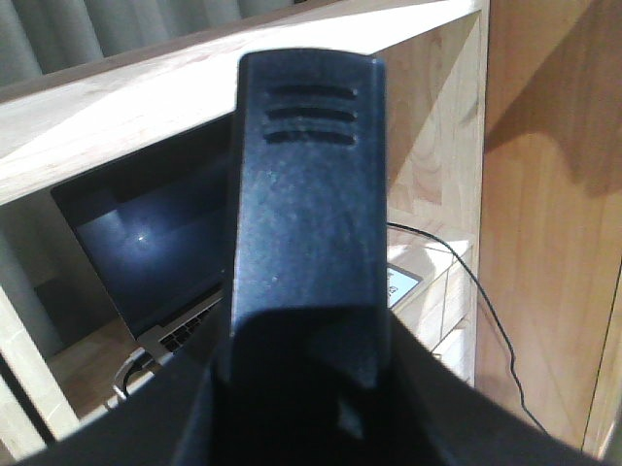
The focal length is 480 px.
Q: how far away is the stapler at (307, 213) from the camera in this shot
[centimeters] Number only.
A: 8.8
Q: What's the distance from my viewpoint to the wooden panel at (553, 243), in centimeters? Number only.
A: 81.0
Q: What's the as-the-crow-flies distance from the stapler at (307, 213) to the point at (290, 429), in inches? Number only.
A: 1.5
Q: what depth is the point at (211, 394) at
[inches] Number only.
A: 3.0
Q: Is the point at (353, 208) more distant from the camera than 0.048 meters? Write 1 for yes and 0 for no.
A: 1
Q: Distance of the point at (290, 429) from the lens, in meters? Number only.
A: 0.080
